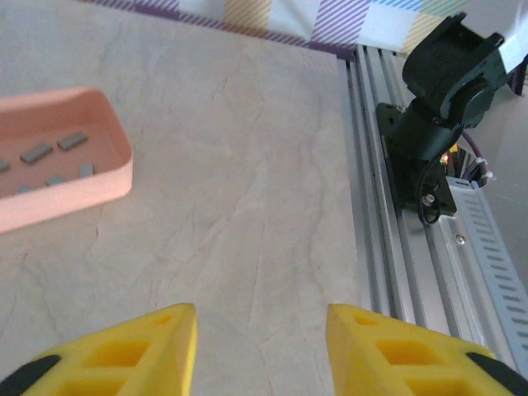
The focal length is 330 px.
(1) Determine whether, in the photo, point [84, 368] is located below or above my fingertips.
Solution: below
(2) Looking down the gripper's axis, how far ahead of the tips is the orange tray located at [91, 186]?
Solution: about 18.2cm
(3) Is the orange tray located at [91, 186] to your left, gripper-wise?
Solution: yes
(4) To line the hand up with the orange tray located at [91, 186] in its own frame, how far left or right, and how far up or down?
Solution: left 14.2cm; down 3.7cm
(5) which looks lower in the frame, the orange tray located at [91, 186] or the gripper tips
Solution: the gripper tips
